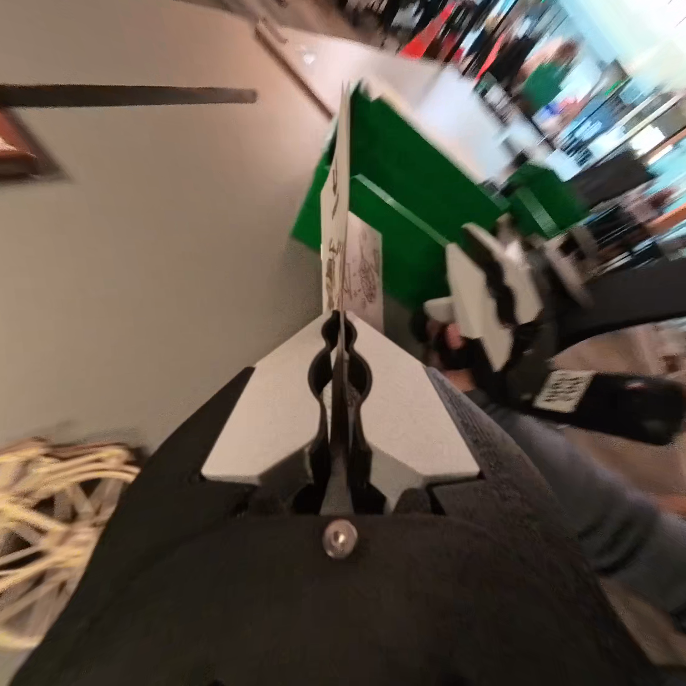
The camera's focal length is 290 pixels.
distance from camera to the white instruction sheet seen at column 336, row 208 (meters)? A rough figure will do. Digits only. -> 0.13
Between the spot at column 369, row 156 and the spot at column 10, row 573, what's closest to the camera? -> spot at column 10, row 573
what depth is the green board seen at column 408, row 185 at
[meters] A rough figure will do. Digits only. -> 0.43
